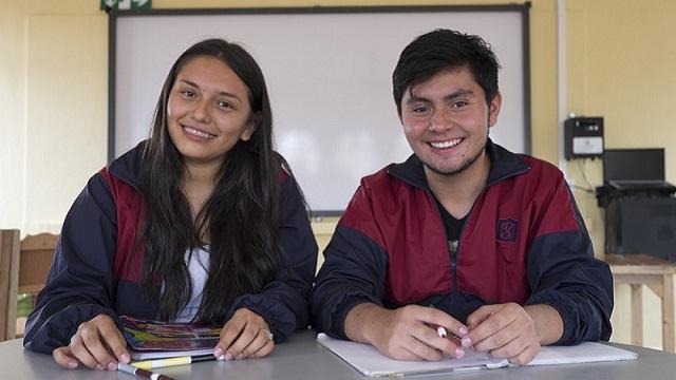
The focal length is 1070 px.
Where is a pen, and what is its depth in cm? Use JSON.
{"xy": [172, 361], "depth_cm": 185.9}
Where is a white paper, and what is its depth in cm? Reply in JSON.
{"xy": [581, 354], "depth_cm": 195.3}
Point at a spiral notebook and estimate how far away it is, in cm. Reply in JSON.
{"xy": [167, 338], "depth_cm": 197.8}
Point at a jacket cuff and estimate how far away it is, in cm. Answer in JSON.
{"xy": [563, 311], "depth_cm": 205.1}
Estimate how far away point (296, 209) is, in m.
2.51
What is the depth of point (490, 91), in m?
2.43
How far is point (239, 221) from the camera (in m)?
2.47
